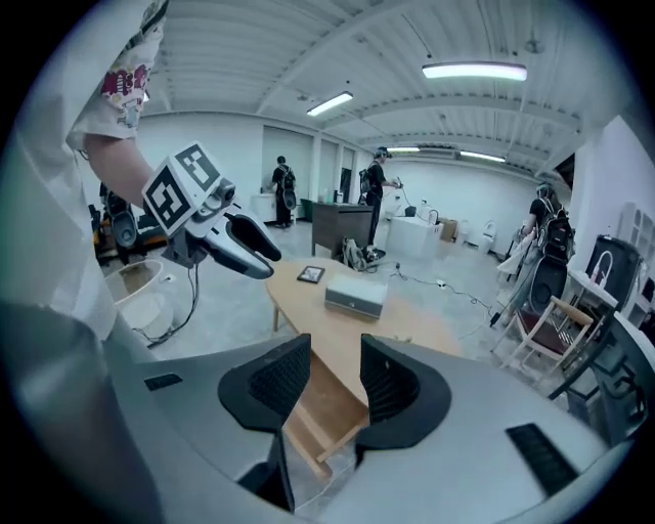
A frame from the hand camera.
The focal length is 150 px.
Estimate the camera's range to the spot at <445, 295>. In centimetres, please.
153.5 centimetres
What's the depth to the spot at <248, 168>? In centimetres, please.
310.0 centimetres
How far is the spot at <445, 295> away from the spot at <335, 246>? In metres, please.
1.446 metres
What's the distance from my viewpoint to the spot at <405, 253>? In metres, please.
2.700 metres
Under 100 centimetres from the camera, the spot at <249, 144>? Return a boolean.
false
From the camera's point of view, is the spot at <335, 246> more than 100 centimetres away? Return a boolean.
true
